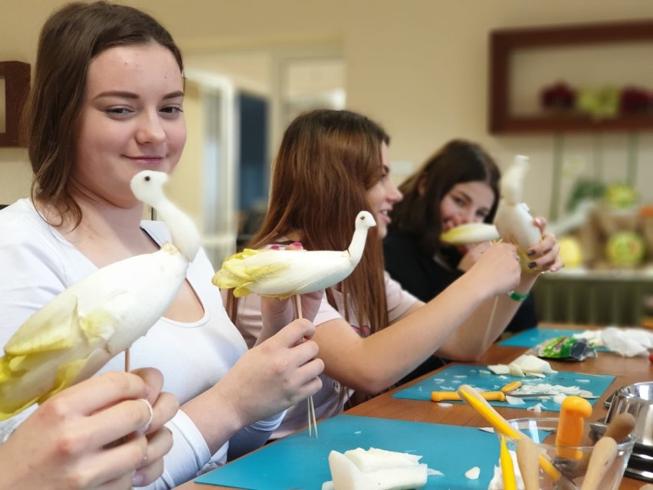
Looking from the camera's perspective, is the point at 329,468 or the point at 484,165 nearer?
the point at 329,468

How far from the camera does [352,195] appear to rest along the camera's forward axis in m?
1.48

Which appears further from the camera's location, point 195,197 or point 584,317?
point 195,197

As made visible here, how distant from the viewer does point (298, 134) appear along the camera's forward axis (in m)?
1.55

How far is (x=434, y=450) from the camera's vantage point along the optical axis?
0.97 meters

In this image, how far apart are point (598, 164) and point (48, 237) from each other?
3.72 m

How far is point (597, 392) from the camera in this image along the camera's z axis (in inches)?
51.6

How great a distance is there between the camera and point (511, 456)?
0.74 metres

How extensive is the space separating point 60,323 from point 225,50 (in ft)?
15.3

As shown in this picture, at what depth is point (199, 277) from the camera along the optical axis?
4.04ft

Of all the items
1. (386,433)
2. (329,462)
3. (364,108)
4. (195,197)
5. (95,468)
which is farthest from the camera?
(195,197)

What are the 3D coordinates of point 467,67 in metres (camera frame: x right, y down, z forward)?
(0.82, -1.04, 4.36)

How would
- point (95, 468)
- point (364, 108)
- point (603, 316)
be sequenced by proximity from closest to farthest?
point (95, 468)
point (603, 316)
point (364, 108)

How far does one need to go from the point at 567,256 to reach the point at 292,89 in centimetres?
247

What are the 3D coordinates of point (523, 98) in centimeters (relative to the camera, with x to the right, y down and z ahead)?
(112, -83, 425)

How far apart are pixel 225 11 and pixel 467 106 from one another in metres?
1.66

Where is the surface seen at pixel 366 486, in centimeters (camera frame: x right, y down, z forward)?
(4, 25, 77)

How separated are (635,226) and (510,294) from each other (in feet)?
8.40

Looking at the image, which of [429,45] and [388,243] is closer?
[388,243]

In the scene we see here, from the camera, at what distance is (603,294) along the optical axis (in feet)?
12.6

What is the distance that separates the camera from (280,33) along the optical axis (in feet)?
15.5

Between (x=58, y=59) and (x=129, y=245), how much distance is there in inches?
11.2

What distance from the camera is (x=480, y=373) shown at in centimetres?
149
